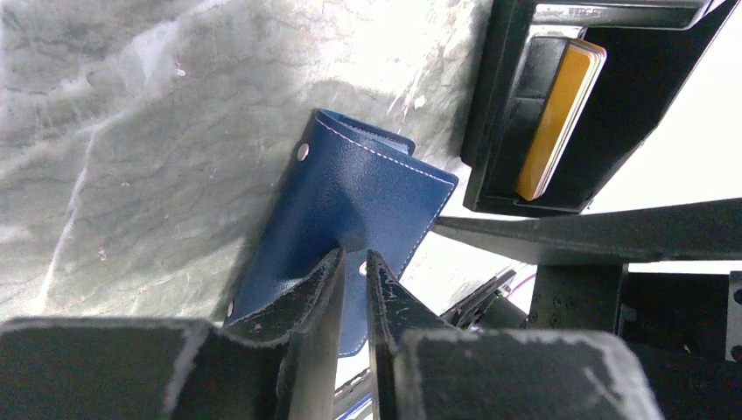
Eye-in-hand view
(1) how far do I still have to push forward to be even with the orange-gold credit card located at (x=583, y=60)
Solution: approx. 7.4 cm
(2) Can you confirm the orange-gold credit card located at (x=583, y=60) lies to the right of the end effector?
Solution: yep
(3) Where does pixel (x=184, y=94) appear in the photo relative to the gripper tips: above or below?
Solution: above
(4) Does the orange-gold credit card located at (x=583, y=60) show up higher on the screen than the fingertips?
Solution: yep
